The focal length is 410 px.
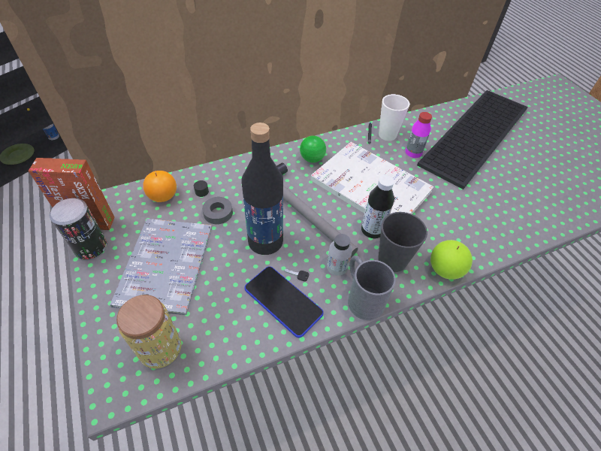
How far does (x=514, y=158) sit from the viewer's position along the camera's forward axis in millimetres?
1086

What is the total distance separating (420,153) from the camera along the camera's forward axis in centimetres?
106.5

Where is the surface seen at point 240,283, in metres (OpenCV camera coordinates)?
(-0.120, 0.117, 0.820)

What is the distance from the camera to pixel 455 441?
4.812 ft

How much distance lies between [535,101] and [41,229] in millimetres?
2142

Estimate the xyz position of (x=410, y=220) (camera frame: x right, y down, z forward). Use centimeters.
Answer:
(22.0, -1.0, 81.9)

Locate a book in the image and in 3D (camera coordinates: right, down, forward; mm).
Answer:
(363, 175), at (155, -122, 1001)

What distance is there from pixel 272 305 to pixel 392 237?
0.289 meters

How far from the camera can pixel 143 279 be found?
806 mm

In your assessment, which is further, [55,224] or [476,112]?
[476,112]

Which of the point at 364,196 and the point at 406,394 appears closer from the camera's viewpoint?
the point at 364,196

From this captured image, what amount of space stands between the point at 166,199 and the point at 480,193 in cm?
74.7

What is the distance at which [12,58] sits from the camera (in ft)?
6.188

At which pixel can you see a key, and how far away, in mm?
(300, 274), 834 mm

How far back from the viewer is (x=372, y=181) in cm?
98.9

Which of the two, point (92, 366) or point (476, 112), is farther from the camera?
point (476, 112)

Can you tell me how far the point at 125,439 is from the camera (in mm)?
1433

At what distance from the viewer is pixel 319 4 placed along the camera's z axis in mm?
1203

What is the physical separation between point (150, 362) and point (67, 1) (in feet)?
2.772

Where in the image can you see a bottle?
(263, 195)
